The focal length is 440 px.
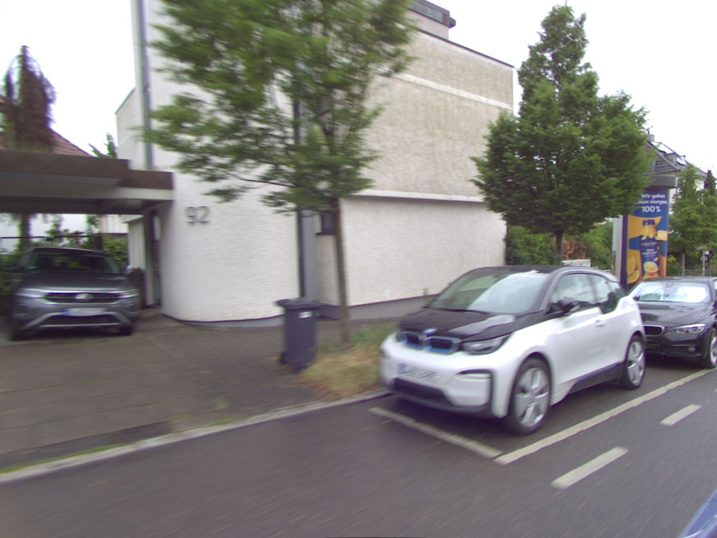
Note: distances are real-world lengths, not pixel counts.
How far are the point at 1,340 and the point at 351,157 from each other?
634cm

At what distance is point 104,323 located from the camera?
7.37 metres

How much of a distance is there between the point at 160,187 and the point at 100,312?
9.42 feet

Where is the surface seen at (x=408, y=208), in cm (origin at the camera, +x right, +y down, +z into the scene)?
(132, -153, 1165)

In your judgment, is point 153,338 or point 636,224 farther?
point 636,224

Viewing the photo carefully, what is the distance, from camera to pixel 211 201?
29.3 feet

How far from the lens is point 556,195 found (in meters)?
8.65

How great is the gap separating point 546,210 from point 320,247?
5.40 meters

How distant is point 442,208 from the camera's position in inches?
489

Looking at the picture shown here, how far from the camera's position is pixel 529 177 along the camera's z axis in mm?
9096

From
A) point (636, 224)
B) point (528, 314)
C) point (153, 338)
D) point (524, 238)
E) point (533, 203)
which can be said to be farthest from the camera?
point (524, 238)

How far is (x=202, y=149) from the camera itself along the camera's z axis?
18.1 ft

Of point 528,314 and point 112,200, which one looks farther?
point 112,200

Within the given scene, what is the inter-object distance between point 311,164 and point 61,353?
180 inches

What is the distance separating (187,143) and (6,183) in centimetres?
450

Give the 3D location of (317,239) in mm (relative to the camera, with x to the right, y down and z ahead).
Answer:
(-1037, -732, 11361)

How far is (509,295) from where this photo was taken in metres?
6.28

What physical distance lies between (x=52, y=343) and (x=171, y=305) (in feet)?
9.71

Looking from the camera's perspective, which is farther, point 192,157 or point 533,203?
point 533,203

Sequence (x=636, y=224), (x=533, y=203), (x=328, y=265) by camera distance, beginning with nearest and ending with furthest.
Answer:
(x=533, y=203) → (x=328, y=265) → (x=636, y=224)

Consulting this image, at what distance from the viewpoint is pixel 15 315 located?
22.8ft

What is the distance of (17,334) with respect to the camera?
7.14 metres

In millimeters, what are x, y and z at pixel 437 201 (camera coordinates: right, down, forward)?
(2215, -1806, 12271)
